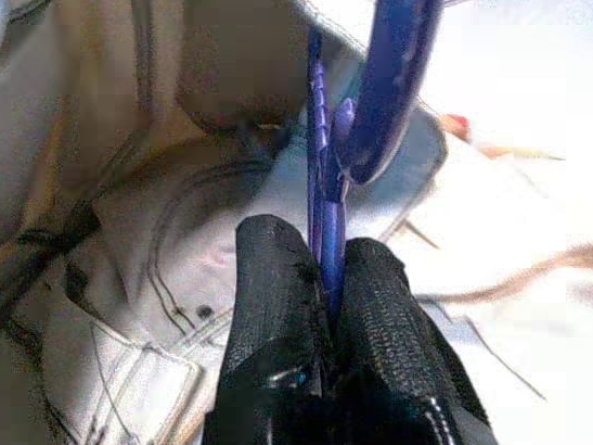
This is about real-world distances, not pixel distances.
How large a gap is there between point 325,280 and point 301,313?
15 millimetres

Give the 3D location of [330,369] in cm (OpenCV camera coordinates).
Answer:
(0.5, 2.1, 6.4)

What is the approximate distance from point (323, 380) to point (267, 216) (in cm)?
3.6

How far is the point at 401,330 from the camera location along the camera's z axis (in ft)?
0.21

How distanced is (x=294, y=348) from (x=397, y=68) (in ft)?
0.13

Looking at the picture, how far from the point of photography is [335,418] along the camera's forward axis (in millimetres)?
62

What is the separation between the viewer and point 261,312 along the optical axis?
0.215ft

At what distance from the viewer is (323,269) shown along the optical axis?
0.08 meters

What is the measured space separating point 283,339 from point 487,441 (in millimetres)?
28

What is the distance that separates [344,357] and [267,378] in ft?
0.05

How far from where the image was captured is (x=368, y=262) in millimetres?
80

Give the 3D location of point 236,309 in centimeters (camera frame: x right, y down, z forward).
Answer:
(-0.9, 1.4, 6.9)

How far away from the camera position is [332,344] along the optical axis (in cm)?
6.9

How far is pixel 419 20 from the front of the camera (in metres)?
0.05

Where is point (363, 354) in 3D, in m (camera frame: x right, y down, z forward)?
(0.010, 0.019, 0.063)

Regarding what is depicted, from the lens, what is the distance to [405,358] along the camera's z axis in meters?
0.06

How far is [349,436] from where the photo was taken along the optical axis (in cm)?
6.4

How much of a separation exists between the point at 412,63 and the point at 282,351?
4.0 centimetres
